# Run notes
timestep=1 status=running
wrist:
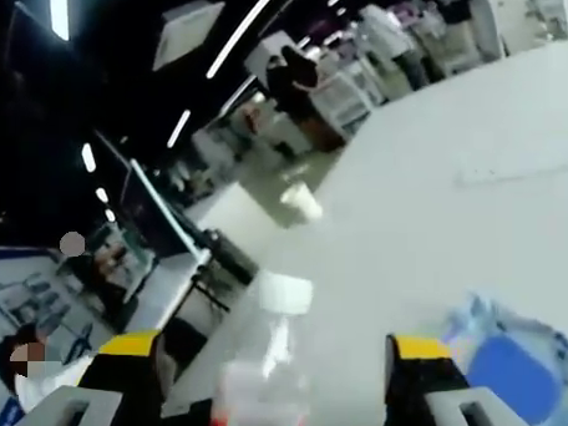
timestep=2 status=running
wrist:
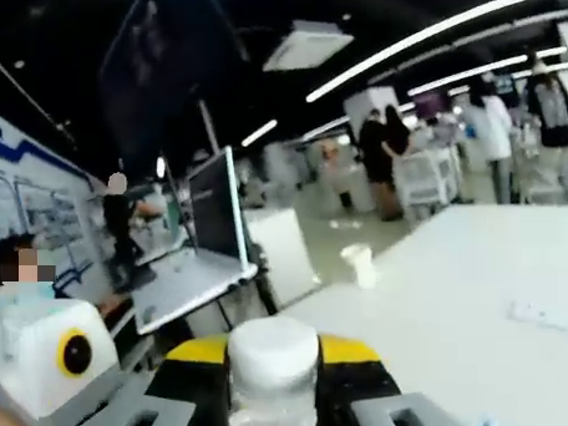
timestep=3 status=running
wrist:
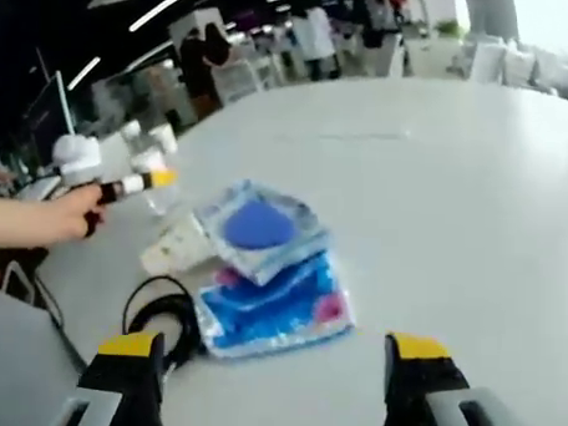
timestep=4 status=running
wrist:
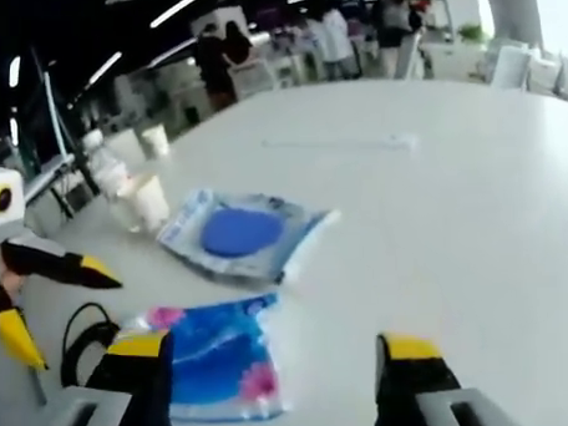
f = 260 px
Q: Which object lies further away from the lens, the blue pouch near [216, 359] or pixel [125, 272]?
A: pixel [125, 272]
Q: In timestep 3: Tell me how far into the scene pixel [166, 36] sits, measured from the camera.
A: 374.9cm
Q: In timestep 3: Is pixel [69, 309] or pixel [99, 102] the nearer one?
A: pixel [69, 309]
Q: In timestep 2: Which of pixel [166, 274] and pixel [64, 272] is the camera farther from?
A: pixel [64, 272]
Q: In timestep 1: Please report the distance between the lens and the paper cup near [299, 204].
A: 64.4cm
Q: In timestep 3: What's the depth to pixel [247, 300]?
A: 23.5cm
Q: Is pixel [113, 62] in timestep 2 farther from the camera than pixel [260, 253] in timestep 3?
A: yep
